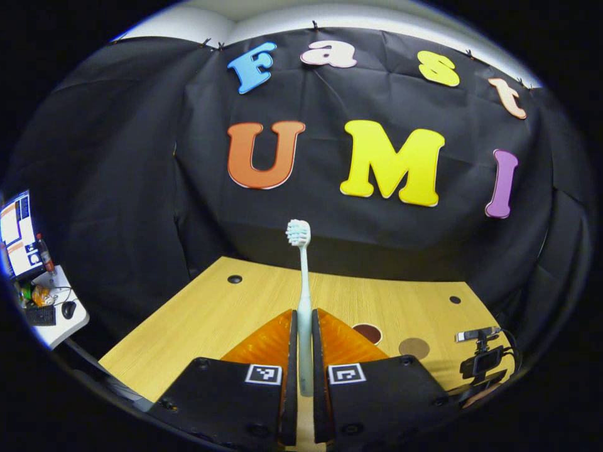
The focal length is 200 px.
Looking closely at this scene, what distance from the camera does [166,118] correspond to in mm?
505

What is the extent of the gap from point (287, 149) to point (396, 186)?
1.255ft

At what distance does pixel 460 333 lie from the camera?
37.3cm

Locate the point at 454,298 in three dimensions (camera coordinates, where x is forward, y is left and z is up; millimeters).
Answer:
(548, -576, -308)

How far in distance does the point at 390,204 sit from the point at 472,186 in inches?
12.83

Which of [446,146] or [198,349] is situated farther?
[446,146]

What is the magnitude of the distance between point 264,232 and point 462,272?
32.01 inches

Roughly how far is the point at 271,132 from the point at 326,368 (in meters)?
0.72

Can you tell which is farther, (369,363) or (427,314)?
(427,314)

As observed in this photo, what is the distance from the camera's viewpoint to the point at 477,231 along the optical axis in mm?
537

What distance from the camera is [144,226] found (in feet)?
1.83

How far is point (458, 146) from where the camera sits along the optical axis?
1.584 feet

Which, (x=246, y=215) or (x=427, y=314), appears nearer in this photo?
(x=427, y=314)

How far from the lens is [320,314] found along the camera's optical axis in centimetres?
13.2

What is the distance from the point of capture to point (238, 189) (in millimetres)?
682

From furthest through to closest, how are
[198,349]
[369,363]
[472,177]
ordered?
[472,177] → [198,349] → [369,363]

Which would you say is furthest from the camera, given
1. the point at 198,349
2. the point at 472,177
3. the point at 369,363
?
the point at 472,177

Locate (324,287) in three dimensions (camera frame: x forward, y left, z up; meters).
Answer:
(0.643, -0.077, -0.236)

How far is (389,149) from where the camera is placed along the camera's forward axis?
0.56 meters

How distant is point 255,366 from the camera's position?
0.06m

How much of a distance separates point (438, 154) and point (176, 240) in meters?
1.04

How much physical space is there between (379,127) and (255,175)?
1.504ft

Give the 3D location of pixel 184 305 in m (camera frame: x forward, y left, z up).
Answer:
(0.461, 0.334, -0.253)
